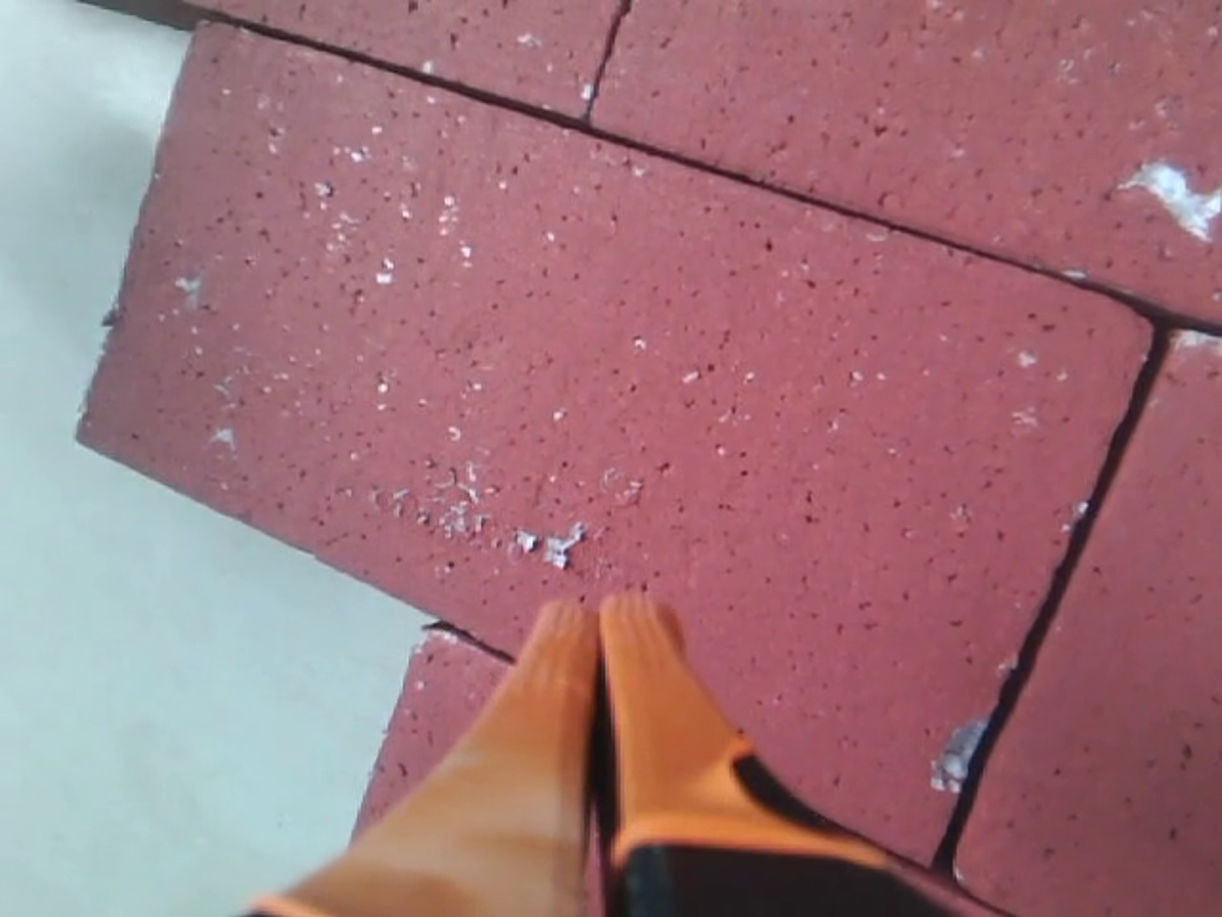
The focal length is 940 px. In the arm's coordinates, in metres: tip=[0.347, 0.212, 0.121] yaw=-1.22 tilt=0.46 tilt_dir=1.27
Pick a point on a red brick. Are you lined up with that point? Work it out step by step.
Red brick: pixel (1096, 816)
Where the gripper would land: (749, 537)
Gap right in the image: about 0.068 m
Gap up in the image: about -0.047 m
Image right, in the arm's axes = (cos(yaw), sin(yaw)) = (cos(-1.22), sin(-1.22)) = (0.344, -0.939)
Image up, in the arm's axes = (-sin(yaw), cos(yaw)) = (0.939, 0.344)
Move = gap right * image right + gap up * image up = 0.068 * (0.344, -0.939) + (-0.047) * (0.939, 0.344) = (-0.021, -0.080) m
Goal = tip + move = (0.347, 0.212) + (-0.021, -0.080) = (0.326, 0.132) m
Distance to move = sqrt((-0.021)^2 + (-0.080)^2) = 0.083 m
Lined up (within 0.02 m)? 0.083 >= 0.02, so no
